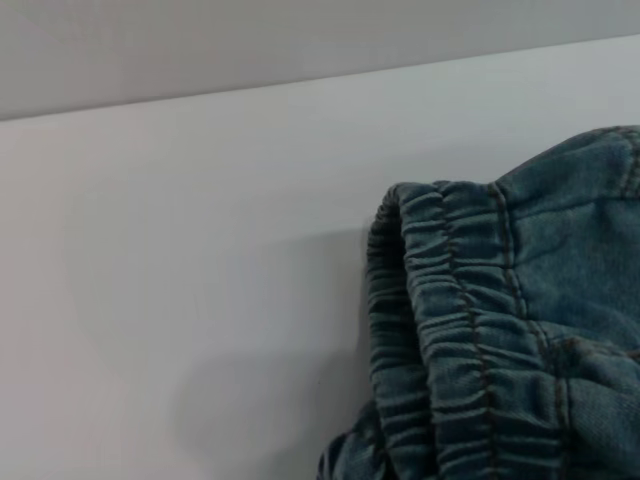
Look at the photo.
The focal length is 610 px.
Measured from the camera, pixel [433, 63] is 0.351 m away.
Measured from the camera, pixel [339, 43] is 0.320 m away.
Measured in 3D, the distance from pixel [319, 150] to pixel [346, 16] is 0.068 m.
